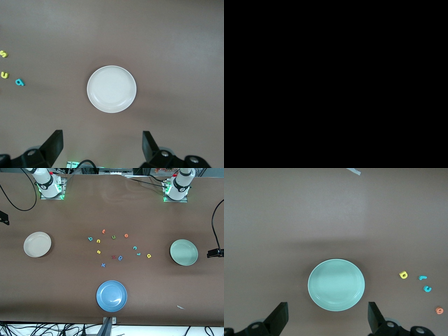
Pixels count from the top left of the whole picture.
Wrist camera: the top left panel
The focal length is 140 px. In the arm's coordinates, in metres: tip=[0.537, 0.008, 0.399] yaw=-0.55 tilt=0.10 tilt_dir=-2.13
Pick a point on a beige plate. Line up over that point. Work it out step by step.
Beige plate: pixel (112, 88)
Spot straight below the gripper: (109, 77)
Offset right in the image: about 0.011 m
Offset up in the image: about -0.046 m
Image right, in the arm's axes = (cos(yaw), sin(yaw)) = (cos(-0.55), sin(-0.55)) = (0.853, -0.523)
Image up, in the arm's axes = (-sin(yaw), cos(yaw)) = (0.523, 0.853)
Move = offset right * image right + offset up * image up = 0.011 * (0.853, -0.523) + (-0.046) * (0.523, 0.853) = (-0.015, -0.045) m
New position = tip + move = (0.537, 0.008) + (-0.015, -0.045) = (0.522, -0.037) m
Length of the move = sqrt((-0.015)^2 + (-0.045)^2) = 0.047 m
Lined up already (within 0.02 m)? 0.047 >= 0.02, so no
